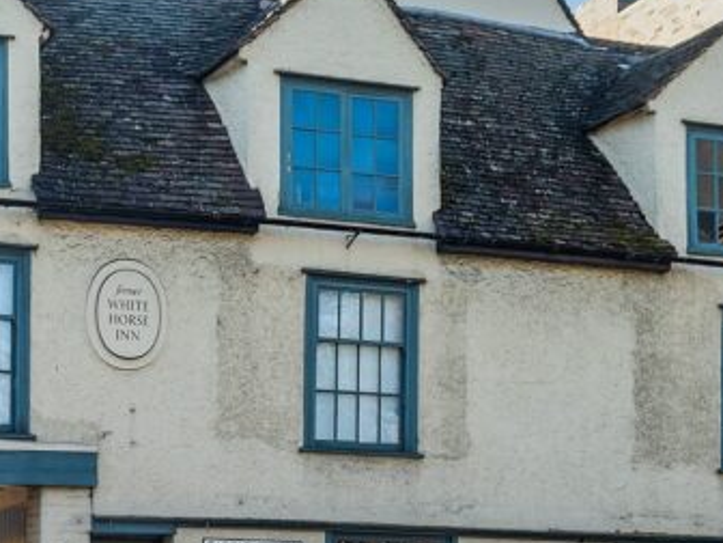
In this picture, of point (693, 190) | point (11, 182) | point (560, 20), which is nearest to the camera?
point (11, 182)

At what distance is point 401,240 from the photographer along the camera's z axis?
2143 cm

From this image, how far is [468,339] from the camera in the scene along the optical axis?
71.3 ft

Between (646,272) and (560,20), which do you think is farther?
(560,20)

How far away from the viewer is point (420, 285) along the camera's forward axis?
21.5 metres

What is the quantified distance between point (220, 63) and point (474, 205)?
3.14 meters

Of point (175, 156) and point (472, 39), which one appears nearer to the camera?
point (175, 156)

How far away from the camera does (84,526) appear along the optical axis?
1962 cm

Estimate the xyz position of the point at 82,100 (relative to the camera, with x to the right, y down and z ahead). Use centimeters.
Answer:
(-291, -179, 2125)

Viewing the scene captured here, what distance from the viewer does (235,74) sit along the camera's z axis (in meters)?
21.4

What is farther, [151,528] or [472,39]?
[472,39]

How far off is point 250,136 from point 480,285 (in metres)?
2.97

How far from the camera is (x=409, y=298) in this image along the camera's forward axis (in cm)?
2156

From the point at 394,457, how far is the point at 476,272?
2.21 m

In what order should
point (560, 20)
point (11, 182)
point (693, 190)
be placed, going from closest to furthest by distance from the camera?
1. point (11, 182)
2. point (693, 190)
3. point (560, 20)

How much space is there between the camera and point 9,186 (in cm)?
1971

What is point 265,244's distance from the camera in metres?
20.8

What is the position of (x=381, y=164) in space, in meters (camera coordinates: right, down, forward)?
(0.21, -1.12, 21.62)

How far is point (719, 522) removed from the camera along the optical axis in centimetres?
2284

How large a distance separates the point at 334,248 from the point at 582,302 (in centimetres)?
302

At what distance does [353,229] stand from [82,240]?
285 cm

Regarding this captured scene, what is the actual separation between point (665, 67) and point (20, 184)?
26.1 feet

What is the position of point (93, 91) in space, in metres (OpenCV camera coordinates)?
(-2.83, -1.90, 21.44)
